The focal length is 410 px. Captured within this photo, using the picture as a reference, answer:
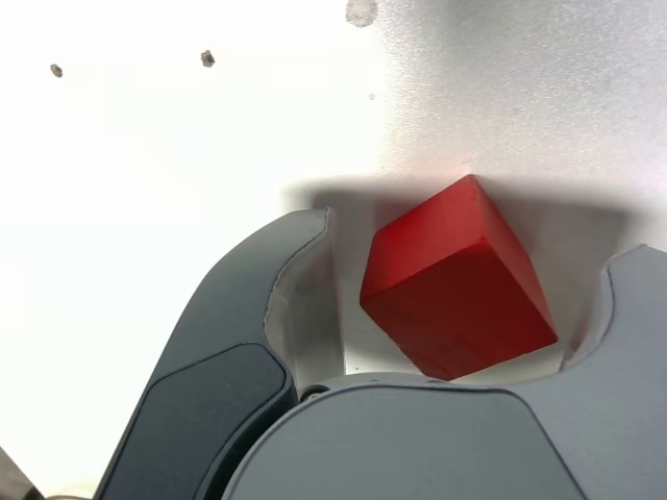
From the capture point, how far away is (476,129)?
121 mm

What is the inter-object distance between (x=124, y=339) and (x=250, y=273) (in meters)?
0.16

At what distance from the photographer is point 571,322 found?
150 mm

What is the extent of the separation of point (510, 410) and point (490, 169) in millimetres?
89

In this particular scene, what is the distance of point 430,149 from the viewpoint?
127 mm

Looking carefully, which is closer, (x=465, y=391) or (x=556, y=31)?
(x=465, y=391)

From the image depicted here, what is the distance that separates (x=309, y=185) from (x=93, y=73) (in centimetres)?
8.2

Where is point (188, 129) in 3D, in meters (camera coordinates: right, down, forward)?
(-0.049, -0.042, 0.141)

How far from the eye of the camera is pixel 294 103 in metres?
0.13

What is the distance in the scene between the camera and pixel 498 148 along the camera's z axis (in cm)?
12.2

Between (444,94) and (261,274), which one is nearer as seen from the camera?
(261,274)

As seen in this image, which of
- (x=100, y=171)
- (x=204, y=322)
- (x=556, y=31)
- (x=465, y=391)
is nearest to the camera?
(x=465, y=391)

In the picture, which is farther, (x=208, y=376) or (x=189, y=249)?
(x=189, y=249)

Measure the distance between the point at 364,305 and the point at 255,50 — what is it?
0.271ft

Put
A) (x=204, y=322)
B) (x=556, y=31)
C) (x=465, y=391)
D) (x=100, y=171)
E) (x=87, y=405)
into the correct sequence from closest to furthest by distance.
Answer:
1. (x=465, y=391)
2. (x=204, y=322)
3. (x=556, y=31)
4. (x=100, y=171)
5. (x=87, y=405)

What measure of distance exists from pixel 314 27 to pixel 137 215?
103 mm

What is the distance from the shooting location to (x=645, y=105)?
0.354 feet

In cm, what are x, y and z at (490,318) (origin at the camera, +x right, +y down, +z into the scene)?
(4.3, 1.8, 10.8)

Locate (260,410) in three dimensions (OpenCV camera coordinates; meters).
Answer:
(-0.011, 0.025, 0.064)

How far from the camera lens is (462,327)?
0.11m

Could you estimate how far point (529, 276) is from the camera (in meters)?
0.12

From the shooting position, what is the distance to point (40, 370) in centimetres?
25.2

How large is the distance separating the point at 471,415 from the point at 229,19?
4.75 inches
